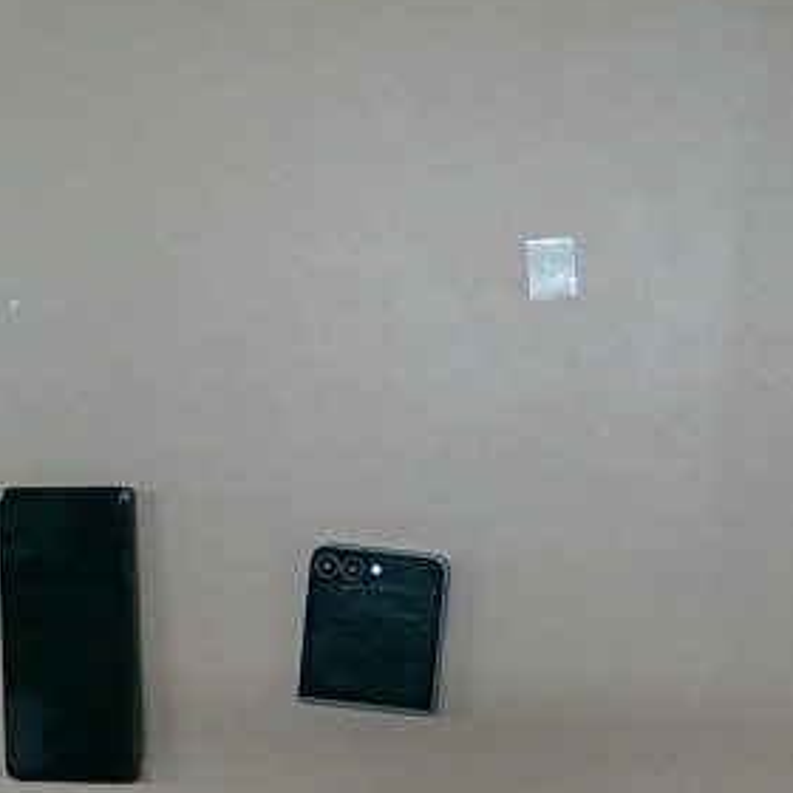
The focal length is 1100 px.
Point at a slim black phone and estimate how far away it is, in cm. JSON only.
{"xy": [63, 536], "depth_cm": 56.8}
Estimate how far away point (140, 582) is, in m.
0.579
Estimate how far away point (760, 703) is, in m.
0.569
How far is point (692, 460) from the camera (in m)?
0.558
